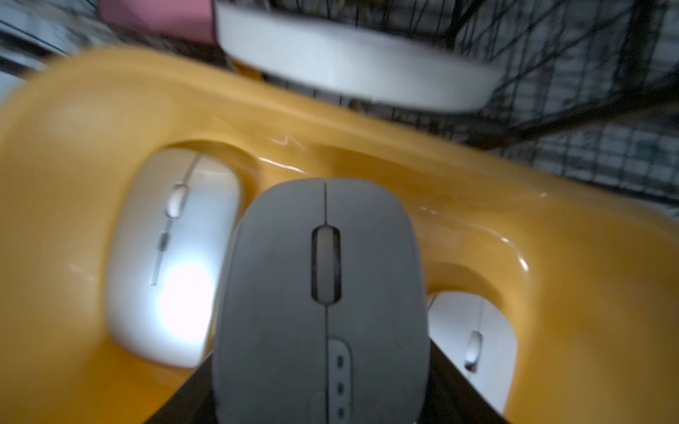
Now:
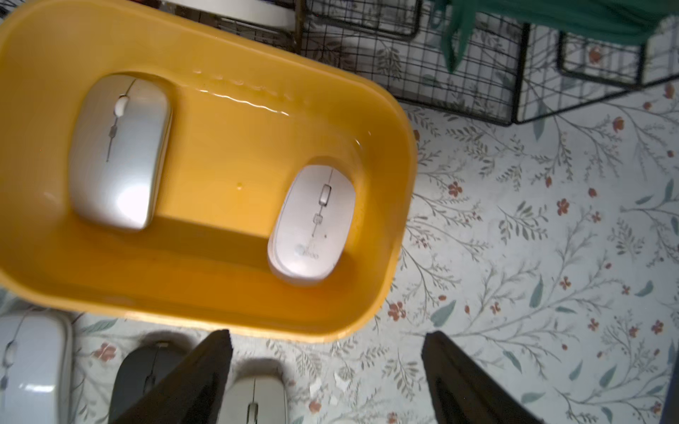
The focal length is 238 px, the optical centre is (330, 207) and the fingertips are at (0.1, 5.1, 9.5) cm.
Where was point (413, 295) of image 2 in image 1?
out of view
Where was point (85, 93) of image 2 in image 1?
[132, 177]
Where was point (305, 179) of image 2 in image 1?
[443, 317]
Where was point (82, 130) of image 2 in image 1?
[125, 233]
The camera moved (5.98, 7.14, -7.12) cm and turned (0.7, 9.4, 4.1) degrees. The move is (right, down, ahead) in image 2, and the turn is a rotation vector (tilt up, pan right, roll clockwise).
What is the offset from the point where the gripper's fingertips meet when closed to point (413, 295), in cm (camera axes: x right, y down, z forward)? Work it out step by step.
Same point in image 1: out of view, so can't triangulate
Depth by eye: about 24.4 cm
Right of the camera: about 8.6 cm
Down from the camera: about 8.4 cm
Offset = (right, down, depth) - fingertips = (8.6, 8.4, 24.4) - (0.1, 5.1, 9.5) = (8.5, 3.3, 14.9) cm
Between the fingers? no
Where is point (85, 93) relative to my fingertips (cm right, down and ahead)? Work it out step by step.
Same point in image 1: (132, 177)
Lens distortion: small
Corrected for the turn = (132, 177) rotated by (-0.7, -9.4, -4.1) degrees = (53, 193)
Parallax in y = 193 - 93 = 100 px
Pixels from centre = 193 - 207 = -14 px
Depth = (focal length * move down - pixels from centre * move ahead) / parallax = (238 * 7.14 - (-14) * (-7.12)) / 100 = (1699.32 - 99.68) / 100 = 1599.64 / 100 = 16.0 cm
Right of the camera: about -16.5 cm
Down from the camera: about -7.2 cm
Offset = (right, down, depth) - fingertips = (-16.5, -7.2, 16.0) - (0.1, 5.1, 9.5) = (-16.6, -12.3, 6.5) cm
Between the fingers? no
